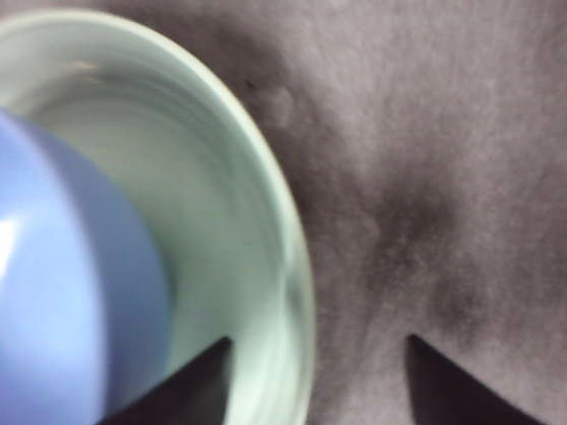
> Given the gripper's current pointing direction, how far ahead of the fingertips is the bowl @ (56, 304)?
About 0.050 m
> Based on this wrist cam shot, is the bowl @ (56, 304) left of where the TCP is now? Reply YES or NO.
YES
